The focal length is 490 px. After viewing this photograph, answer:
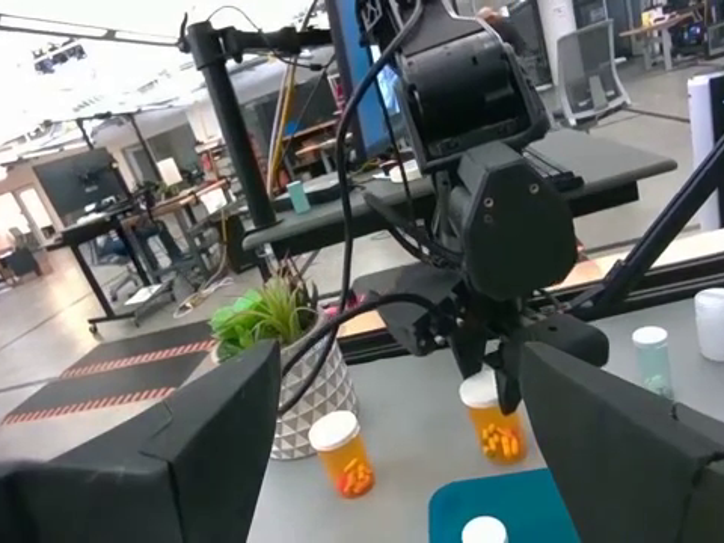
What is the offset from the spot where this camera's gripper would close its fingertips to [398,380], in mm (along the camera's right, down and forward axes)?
(34, 109, 464)

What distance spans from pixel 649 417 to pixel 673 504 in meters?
0.012

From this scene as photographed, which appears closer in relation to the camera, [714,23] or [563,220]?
[563,220]

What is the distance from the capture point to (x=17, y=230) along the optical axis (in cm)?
471.2

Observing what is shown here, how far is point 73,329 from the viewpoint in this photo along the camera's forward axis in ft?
13.912

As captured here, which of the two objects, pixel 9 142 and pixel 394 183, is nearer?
pixel 394 183

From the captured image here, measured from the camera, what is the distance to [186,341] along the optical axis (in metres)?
3.172

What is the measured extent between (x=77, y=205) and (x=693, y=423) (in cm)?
404.4

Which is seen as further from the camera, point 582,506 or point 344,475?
point 344,475

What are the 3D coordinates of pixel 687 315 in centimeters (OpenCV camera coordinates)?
(34.0, 4.7, 50.8)

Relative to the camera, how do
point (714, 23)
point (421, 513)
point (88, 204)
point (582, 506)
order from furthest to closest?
point (714, 23), point (88, 204), point (421, 513), point (582, 506)

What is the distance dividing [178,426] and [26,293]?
6088 mm

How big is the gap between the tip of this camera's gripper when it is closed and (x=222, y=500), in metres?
0.050

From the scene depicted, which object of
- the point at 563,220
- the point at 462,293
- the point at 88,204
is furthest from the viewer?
the point at 88,204

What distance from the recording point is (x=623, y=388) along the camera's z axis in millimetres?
80

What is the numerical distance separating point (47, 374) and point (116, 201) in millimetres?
1345

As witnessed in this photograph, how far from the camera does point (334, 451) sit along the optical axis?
417mm

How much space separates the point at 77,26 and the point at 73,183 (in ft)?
3.753

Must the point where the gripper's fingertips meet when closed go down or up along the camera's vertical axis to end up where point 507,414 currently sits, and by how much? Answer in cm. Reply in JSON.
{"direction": "down", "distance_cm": 9.2}

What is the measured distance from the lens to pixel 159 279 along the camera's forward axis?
405.5 centimetres

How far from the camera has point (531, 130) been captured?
290mm

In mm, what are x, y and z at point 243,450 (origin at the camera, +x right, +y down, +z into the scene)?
(-20, 30, 81)

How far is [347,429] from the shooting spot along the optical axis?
42.1cm

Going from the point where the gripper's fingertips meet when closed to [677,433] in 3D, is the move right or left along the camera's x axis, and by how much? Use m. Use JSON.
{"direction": "right", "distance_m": 0.033}

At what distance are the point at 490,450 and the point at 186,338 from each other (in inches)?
122.25

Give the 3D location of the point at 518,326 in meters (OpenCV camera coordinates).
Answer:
(0.102, 0.036, 0.319)

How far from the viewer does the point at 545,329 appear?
307 mm
